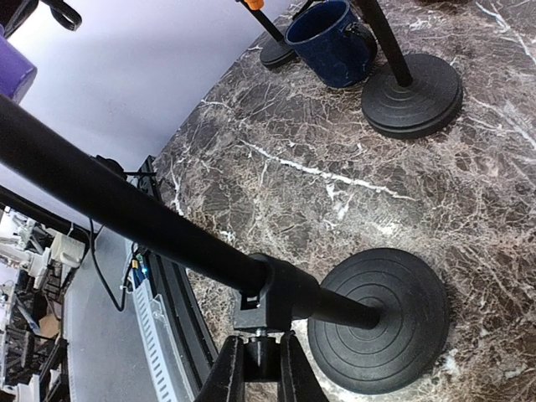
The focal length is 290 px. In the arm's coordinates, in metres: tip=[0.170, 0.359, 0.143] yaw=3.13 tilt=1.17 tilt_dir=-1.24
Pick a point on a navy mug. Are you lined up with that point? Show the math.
Navy mug: pixel (328, 37)
Spot straight below the gripper: (368, 352)
Gap right in the image ≈ 0.048 m, ignoring height (the point only appears left of the landing spot because of the viewpoint)
Gap up in the image ≈ 0.281 m
Image right, in the arm's axes = (cos(yaw), sin(yaw)) = (cos(3.13), sin(3.13)) = (-1.000, 0.012)
Image up, in the arm's axes = (-sin(yaw), cos(yaw)) = (-0.012, -1.000)
Move = gap right * image right + gap up * image up = 0.048 * (-1.000, 0.012) + 0.281 * (-0.012, -1.000) = (-0.051, -0.280) m
Goal = tip + move = (0.170, 0.359) + (-0.051, -0.280) = (0.119, 0.079) m
Length of the move = sqrt((-0.051)^2 + (-0.280)^2) = 0.285 m
Lined up (within 0.02 m)? 0.285 >= 0.02, so no
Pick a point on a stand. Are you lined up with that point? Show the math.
Stand: pixel (378, 310)
Spot straight below the gripper: (368, 352)
Gap right in the image ≈ 0.012 m
Gap up in the image ≈ 0.028 m
Image right, in the arm's axes = (cos(yaw), sin(yaw)) = (cos(3.13), sin(3.13)) = (-1.000, 0.012)
Image up, in the arm's axes = (-sin(yaw), cos(yaw)) = (-0.012, -1.000)
Move = gap right * image right + gap up * image up = 0.012 * (-1.000, 0.012) + 0.028 * (-0.012, -1.000) = (-0.012, -0.028) m
Goal = tip + move = (0.170, 0.359) + (-0.012, -0.028) = (0.158, 0.331) m
Length of the move = sqrt((-0.012)^2 + (-0.028)^2) = 0.030 m
Lined up (within 0.02 m)? 0.030 >= 0.02, so no
